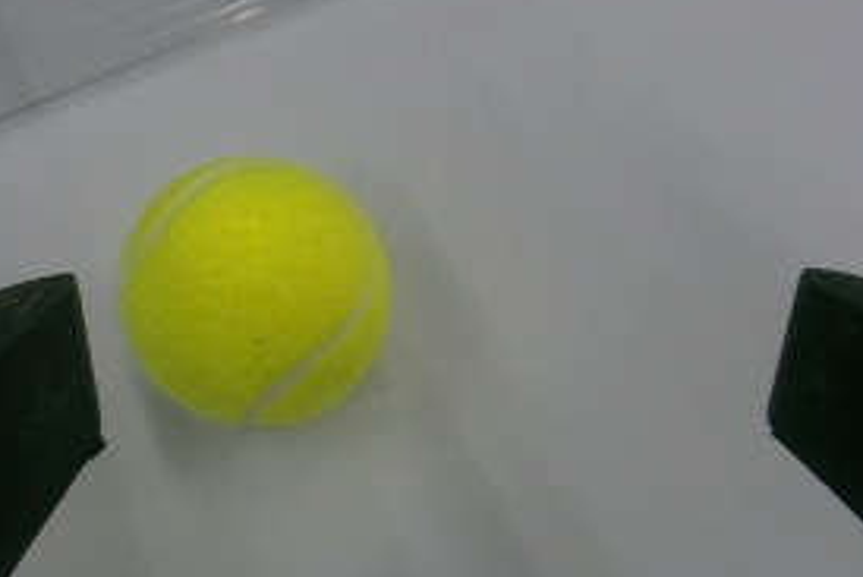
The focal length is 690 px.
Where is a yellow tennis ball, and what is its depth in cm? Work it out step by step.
Pixel: (253, 263)
Endpoints: (121, 291), (388, 291)
Apparent size = 388 - 121 = 267 px
Physical size: about 6.3 cm
Depth = focal length * physical size / apparent size = 690 * 6.3 / 267 = 16.3 cm
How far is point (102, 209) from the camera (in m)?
0.226
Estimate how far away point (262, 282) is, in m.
0.148
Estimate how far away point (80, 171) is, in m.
0.232
